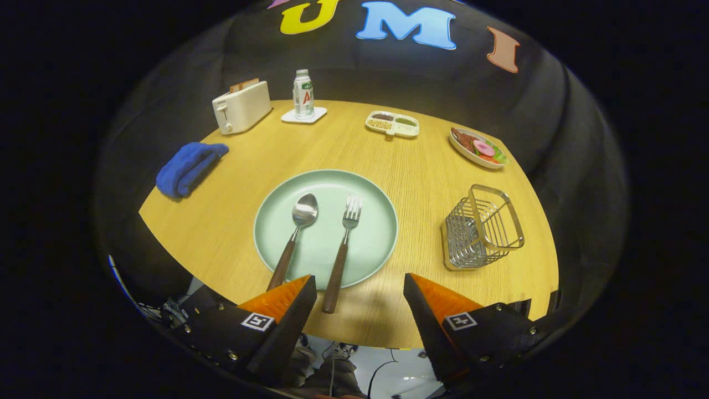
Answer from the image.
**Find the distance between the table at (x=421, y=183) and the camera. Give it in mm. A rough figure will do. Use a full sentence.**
The image puts the table at (x=421, y=183) at a depth of 337 mm.

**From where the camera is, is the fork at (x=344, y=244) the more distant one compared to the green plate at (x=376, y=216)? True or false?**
false

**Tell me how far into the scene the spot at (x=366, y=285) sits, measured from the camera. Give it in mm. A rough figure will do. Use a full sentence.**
Seen from the camera, the spot at (x=366, y=285) lies at a depth of 213 mm.

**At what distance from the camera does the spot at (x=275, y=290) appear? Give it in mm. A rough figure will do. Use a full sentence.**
From where the picture was taken, the spot at (x=275, y=290) is about 109 mm away.

